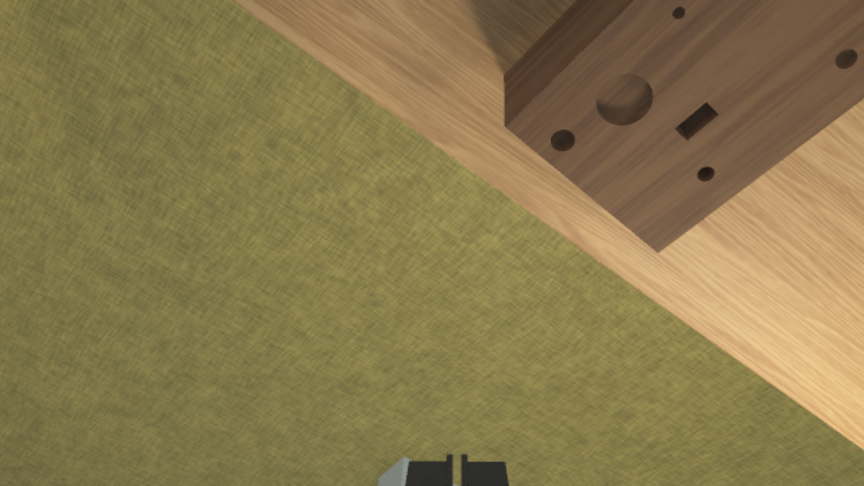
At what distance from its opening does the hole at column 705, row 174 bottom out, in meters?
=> about 0.014 m
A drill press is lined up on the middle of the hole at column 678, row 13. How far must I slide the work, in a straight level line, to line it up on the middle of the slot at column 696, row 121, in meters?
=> about 0.067 m
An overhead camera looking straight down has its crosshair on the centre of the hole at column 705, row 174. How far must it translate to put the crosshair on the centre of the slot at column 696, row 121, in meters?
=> about 0.037 m
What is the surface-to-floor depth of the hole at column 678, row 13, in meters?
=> about 0.004 m
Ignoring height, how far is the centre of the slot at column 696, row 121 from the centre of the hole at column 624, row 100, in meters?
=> about 0.045 m
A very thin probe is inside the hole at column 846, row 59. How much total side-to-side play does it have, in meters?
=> about 0.011 m
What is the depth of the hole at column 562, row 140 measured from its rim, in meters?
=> about 0.007 m
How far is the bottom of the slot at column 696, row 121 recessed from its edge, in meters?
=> about 0.014 m
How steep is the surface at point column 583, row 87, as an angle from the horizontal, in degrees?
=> about 0 deg
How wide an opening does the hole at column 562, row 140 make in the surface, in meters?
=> about 0.015 m
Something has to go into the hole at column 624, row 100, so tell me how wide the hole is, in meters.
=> about 0.032 m
